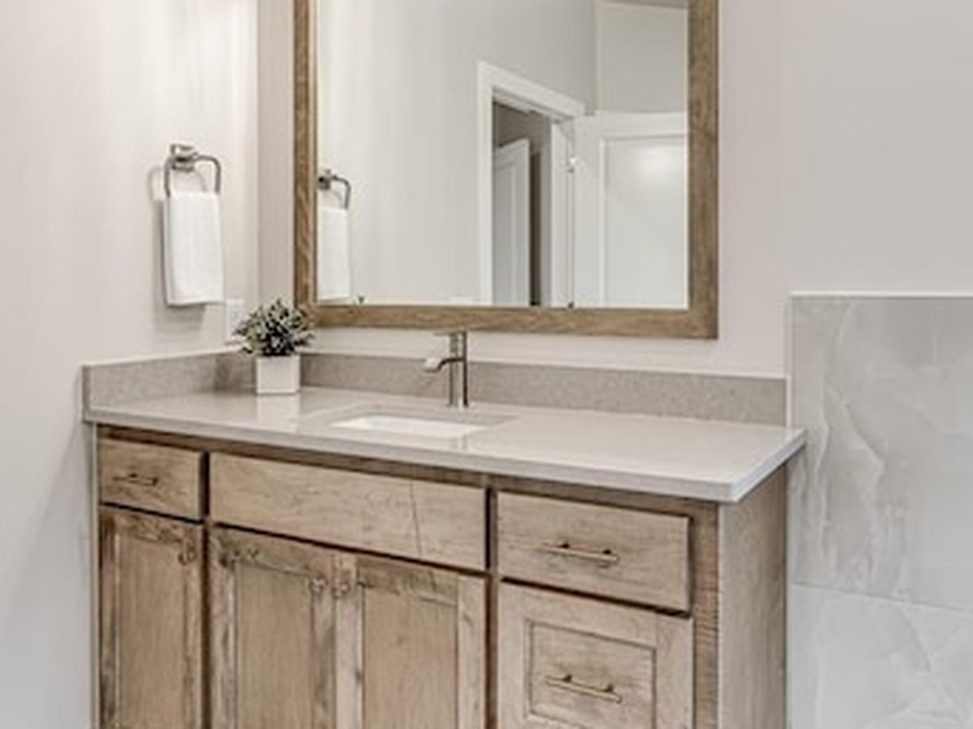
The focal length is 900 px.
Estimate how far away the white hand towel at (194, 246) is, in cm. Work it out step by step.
Edge pixels: (191, 189), (196, 305)
Physical size ≈ 29.9 cm
Apparent size = √((196 − 191)² + (305 − 189)²) = 116 px
Distance from the camera = focal length × physical size / apparent size = 900 × 29.9 / 116 = 232.0 cm
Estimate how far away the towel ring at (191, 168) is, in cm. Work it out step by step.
Edge pixels: (164, 170), (222, 170)
Physical size ≈ 15.2 cm
Apparent size = 222 − 164 = 58 px
Distance from the camera = focal length × physical size / apparent size = 900 × 15.2 / 58 = 235.9 cm
